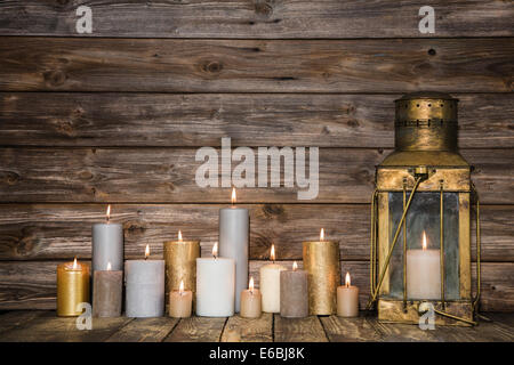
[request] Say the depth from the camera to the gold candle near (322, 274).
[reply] 156.0 centimeters.
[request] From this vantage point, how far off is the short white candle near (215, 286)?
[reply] 153.8 centimeters.
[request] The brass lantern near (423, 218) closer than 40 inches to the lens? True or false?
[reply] False.
